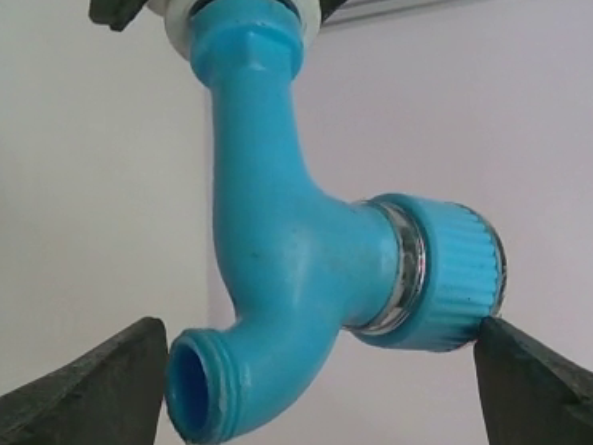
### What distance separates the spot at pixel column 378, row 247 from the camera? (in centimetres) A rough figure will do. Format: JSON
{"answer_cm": 13}

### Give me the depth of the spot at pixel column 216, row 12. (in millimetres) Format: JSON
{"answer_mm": 143}

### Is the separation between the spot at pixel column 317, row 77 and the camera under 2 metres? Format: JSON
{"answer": true}

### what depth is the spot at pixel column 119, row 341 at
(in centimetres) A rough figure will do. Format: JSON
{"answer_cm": 12}

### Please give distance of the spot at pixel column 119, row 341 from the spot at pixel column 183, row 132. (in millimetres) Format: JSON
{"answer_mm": 740}

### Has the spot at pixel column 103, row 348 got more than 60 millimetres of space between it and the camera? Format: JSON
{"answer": true}

